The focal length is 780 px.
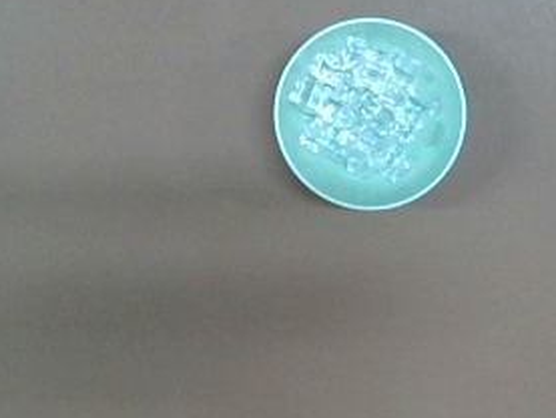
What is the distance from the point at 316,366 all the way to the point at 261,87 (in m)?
0.226

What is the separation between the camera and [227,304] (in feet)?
2.084

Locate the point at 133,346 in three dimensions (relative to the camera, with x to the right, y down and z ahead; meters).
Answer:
(-0.112, 0.109, 0.653)

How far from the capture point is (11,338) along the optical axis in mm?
667

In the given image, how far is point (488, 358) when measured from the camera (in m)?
0.612

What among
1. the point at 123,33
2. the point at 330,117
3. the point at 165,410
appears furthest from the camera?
the point at 165,410

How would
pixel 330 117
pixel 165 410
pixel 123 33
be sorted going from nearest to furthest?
1. pixel 330 117
2. pixel 123 33
3. pixel 165 410

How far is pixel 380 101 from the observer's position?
56.3cm

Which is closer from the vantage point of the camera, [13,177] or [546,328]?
[546,328]

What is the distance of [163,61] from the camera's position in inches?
23.93

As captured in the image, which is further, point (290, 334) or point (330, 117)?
point (290, 334)

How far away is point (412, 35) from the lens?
0.531 meters

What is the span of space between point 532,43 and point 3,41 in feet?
1.315

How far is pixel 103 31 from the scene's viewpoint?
0.610m

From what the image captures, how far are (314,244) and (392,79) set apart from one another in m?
0.145

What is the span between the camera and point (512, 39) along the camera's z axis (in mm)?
564

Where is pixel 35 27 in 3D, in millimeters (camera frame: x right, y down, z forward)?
(-180, -138, 618)

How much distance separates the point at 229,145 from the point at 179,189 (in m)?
0.053

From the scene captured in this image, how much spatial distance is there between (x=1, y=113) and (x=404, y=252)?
32.7cm

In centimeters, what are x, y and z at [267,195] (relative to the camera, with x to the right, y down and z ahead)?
(-0.6, -1.1, 61.5)

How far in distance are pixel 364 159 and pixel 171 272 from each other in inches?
7.05

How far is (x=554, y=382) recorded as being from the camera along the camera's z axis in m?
0.608
